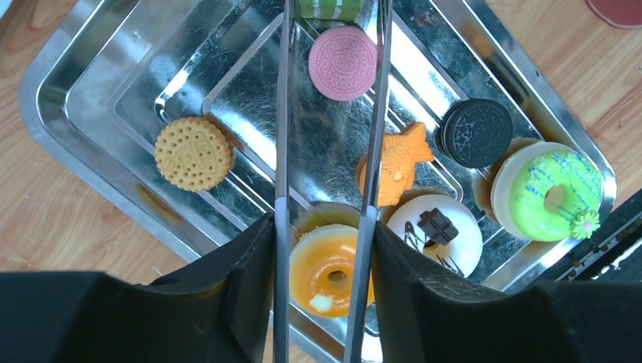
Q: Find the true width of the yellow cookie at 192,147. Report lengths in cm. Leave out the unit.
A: 4.8
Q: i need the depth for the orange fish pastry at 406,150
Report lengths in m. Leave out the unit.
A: 0.215
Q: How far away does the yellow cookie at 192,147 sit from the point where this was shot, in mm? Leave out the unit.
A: 210
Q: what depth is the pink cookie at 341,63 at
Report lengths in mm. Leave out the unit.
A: 206
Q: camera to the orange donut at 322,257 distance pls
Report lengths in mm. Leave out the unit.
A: 212
